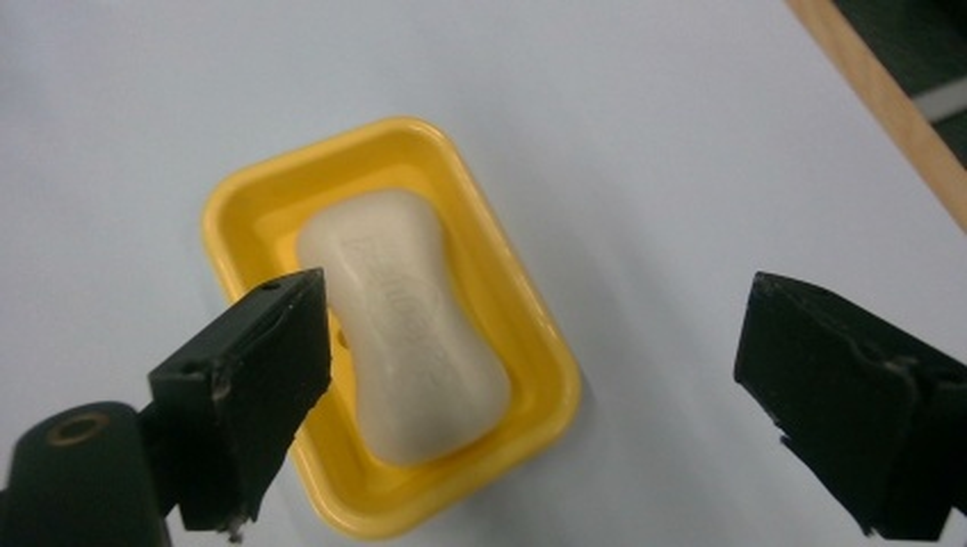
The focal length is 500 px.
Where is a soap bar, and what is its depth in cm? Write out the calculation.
Position in the image: (432, 377)
Endpoints: (361, 197), (449, 451)
Apparent span = √((449 − 361)² + (451 − 197)²) = 269 px
Actual span ≈ 8.8 cm
Distance from the camera = focal length × actual span / apparent span = 500 × 8.8 / 269 = 16.4 cm
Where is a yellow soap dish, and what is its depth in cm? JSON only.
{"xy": [375, 497], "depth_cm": 15.3}
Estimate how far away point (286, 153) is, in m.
0.173
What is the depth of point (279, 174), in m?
0.172
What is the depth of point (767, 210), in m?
0.247
